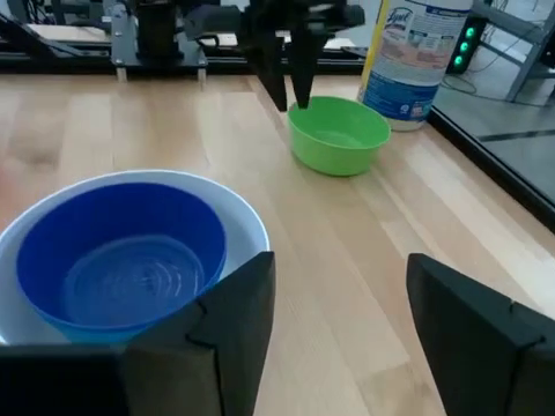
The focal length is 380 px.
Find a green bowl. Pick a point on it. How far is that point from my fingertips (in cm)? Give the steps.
Where the fingertips would meet: at (347, 271), depth ≈ 10.9 cm
Green bowl: at (339, 128), depth ≈ 48.7 cm
Ahead = object depth − fingertip depth = 48.7 − 10.9 = 37.8 cm
Right of the fingertips ≈ 2.7 cm
Down from the fingertips ≈ -12.1 cm
Total distance = √(ahead² + right² + down²) = √(37.8² + 2.7² + (-12.1)²) = 39.8 cm
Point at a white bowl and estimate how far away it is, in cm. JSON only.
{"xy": [17, 327], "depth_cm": 20.5}
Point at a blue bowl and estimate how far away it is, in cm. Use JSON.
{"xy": [120, 258], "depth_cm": 27.7}
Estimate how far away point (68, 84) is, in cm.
47.5
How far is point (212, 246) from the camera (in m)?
0.272
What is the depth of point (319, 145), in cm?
39.5
